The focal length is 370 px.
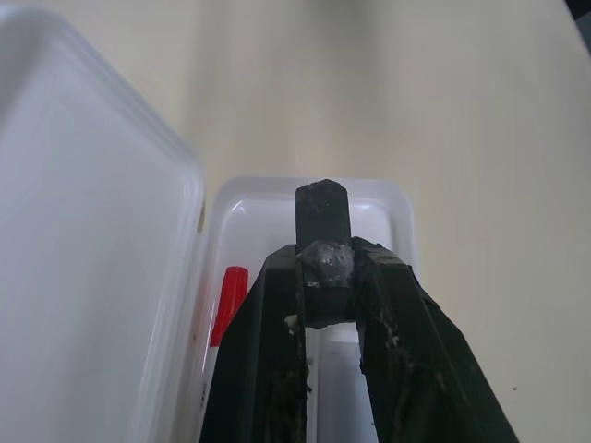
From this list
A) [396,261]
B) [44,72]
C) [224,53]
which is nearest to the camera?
[396,261]

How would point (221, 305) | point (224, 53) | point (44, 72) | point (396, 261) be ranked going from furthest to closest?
point (224, 53)
point (221, 305)
point (44, 72)
point (396, 261)

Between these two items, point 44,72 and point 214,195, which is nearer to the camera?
point 44,72

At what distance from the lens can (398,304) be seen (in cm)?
6.9

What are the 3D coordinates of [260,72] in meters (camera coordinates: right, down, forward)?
(-0.026, -0.105, 0.257)

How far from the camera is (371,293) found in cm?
7.5

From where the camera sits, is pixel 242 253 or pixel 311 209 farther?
pixel 242 253

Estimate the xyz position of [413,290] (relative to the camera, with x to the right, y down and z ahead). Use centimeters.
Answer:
(2.2, 1.3, 7.2)

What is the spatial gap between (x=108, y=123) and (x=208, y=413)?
0.124 metres

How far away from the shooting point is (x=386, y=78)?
0.803 ft

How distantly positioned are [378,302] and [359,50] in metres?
0.235

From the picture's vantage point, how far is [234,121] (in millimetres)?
236

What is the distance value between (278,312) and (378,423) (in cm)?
3.1

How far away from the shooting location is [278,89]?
0.811 ft

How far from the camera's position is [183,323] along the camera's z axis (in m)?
0.166

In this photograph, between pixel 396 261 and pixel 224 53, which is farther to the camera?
pixel 224 53

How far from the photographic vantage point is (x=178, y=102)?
247mm

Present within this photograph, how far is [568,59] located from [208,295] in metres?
0.274

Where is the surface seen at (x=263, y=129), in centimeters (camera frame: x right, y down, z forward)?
(-2.1, -5.8, 23.1)

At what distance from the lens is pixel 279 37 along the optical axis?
273mm

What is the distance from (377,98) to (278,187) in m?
0.092

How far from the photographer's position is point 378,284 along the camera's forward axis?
0.244 feet

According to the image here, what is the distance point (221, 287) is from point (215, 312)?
1.2 cm
